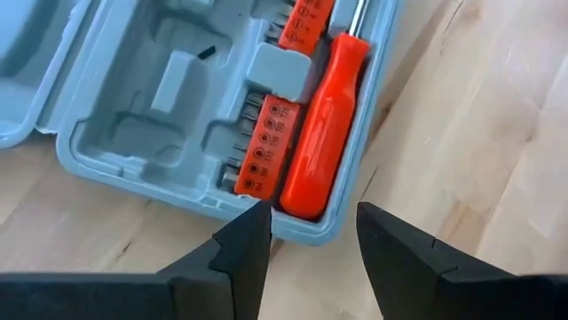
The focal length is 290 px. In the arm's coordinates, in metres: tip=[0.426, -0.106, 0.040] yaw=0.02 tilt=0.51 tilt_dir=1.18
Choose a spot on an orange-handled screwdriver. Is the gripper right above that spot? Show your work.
Orange-handled screwdriver: pixel (321, 133)
Where the gripper would land: (299, 210)
Error right in the picture ≈ 0.010 m
Error up in the picture ≈ 0.035 m
Picture right, in the arm's axes = (cos(yaw), sin(yaw)) = (cos(0.02), sin(0.02)) = (1.000, 0.020)
Picture up, in the arm's axes = (-sin(yaw), cos(yaw)) = (-0.020, 1.000)
Move = error right × picture right + error up × picture up = 0.010 × (1.000, 0.020) + 0.035 × (-0.020, 1.000) = (0.009, 0.035) m
Goal = tip + move = (0.426, -0.106) + (0.009, 0.035) = (0.435, -0.071) m
Distance to move = √(0.009² + 0.035²) = 0.036 m
Lined up (within 0.02 m)? 0.036 ≥ 0.02, so no
